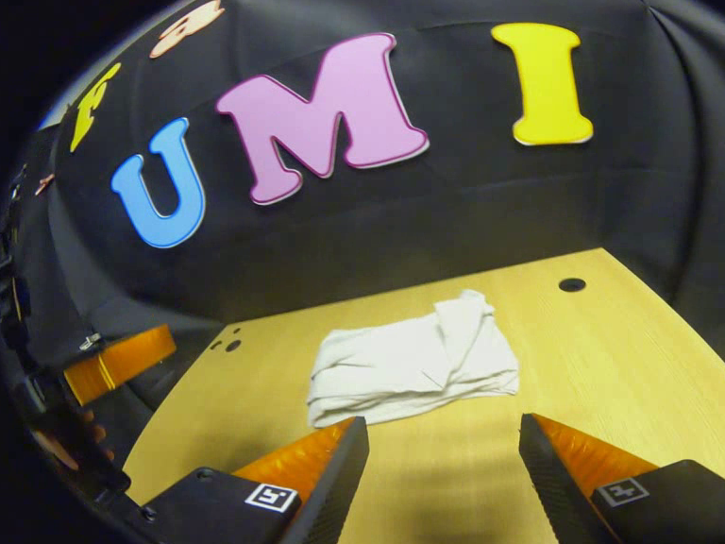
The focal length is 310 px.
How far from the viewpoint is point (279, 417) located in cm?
47.4

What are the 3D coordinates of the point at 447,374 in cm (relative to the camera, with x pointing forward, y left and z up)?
(37.7, -11.2, -15.8)

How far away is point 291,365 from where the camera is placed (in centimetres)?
61.2

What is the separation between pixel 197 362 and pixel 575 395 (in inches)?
37.62

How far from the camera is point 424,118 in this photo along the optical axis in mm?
448

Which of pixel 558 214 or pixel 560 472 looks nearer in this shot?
pixel 560 472

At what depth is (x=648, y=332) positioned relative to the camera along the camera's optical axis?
29.1 cm

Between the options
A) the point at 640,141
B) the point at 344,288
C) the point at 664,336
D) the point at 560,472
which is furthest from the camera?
the point at 344,288

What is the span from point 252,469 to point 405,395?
1.104 feet

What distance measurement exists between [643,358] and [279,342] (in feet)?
2.456

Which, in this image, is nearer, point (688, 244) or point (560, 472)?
point (560, 472)

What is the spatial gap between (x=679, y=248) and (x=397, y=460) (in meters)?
0.766

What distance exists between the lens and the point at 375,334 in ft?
1.848

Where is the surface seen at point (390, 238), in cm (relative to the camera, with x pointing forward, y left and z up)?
(63.1, -5.7, 8.0)

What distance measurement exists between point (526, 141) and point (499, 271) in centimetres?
34.2

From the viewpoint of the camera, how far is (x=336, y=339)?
1.986ft

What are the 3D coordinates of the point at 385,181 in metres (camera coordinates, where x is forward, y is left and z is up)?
(0.541, -0.037, 0.190)

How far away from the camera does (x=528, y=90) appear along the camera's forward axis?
1.233ft

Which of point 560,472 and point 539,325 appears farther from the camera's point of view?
point 539,325

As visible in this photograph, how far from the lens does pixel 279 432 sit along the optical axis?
439 millimetres

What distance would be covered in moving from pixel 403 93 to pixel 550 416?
58.3 centimetres

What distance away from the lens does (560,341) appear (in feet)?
1.236

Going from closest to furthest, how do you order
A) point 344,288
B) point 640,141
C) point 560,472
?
1. point 560,472
2. point 640,141
3. point 344,288
